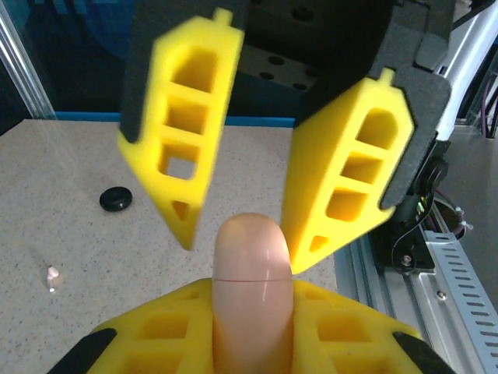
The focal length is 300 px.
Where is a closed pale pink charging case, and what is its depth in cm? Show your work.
Pixel: (250, 288)
Opposite edges: (212, 293), (292, 293)
Size in pixels = 292 - 212 = 80 px
Actual size: about 1.8 cm
Distance from the camera = focal length * actual size / size in pixels = 300 * 1.8 / 80 = 6.8 cm
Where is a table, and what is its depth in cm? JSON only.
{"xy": [70, 171], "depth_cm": 55.8}
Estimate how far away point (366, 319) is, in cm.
6.5
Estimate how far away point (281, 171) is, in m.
0.541
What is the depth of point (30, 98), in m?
0.724
